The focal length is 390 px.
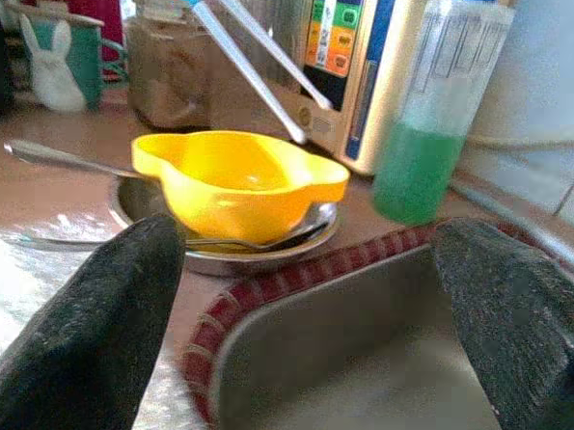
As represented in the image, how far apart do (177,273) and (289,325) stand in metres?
0.183

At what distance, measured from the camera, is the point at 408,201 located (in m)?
0.327

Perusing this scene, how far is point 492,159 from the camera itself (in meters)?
0.438

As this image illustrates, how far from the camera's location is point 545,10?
376 millimetres

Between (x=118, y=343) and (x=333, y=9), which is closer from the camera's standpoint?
(x=118, y=343)

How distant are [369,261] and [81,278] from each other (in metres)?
0.252

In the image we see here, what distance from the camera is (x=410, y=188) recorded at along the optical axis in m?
0.321

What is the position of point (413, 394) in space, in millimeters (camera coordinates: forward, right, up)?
(368, 119, -170)

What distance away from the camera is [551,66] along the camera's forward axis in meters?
0.380

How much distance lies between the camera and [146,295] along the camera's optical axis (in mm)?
75

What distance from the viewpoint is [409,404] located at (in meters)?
0.361

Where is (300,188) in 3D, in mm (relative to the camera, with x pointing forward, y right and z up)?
(241, 8, 17)

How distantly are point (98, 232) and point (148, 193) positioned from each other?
5.5cm

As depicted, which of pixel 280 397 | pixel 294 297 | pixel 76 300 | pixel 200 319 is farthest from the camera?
pixel 280 397

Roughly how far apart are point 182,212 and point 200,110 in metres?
0.222

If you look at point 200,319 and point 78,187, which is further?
point 78,187

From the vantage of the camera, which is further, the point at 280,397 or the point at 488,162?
the point at 488,162

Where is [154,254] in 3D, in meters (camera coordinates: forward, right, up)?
(0.082, -0.028, -0.008)

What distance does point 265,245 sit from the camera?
0.247 m

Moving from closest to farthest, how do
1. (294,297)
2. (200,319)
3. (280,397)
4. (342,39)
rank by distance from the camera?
(200,319) < (294,297) < (280,397) < (342,39)

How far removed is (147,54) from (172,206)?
24.1 cm

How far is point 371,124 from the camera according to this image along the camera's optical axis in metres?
0.343
